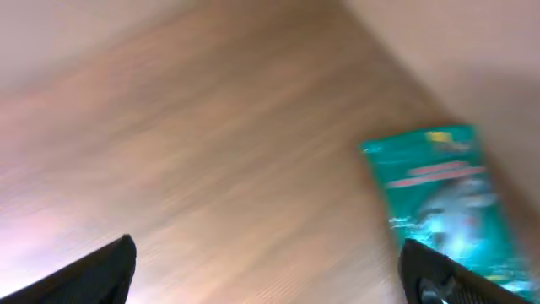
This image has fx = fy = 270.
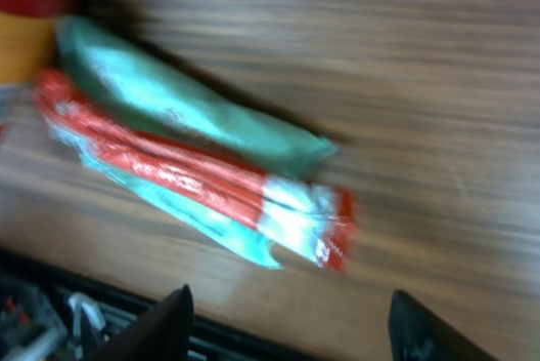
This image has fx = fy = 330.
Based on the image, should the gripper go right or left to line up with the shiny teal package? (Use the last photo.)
Left.
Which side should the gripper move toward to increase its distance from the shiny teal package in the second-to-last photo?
Left.
